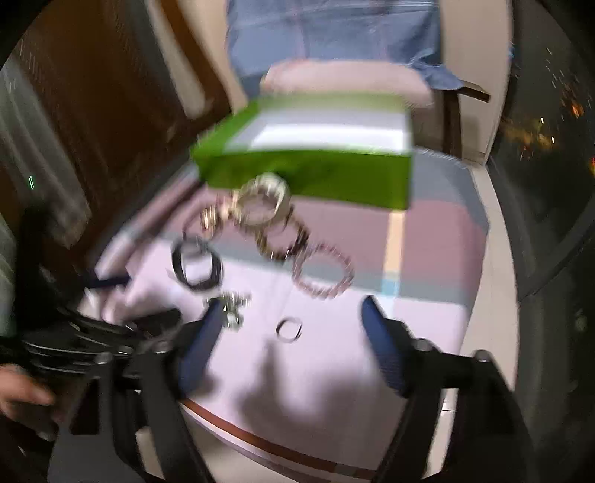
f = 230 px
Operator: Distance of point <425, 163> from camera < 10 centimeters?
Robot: No
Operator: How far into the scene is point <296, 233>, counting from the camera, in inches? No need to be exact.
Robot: 9
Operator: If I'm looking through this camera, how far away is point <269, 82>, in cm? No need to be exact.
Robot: 43
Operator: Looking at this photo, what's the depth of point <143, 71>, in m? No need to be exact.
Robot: 0.21
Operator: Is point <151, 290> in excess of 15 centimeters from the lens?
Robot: Yes
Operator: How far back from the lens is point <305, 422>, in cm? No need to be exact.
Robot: 13
